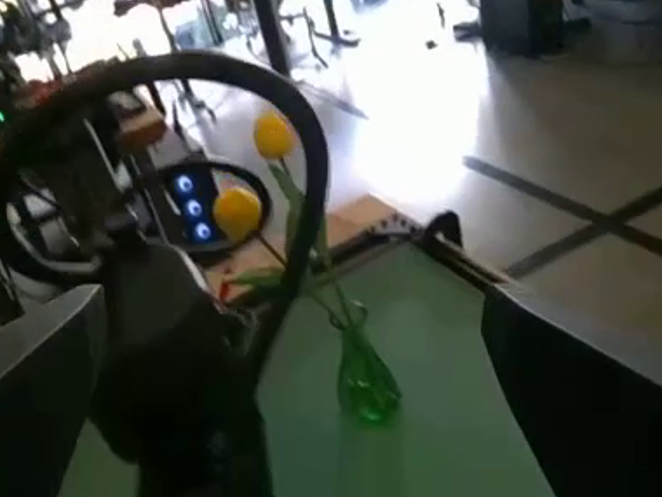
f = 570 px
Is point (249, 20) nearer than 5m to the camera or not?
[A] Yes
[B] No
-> A
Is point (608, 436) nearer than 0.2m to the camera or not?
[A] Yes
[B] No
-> A
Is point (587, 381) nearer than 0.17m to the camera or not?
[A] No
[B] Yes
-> B
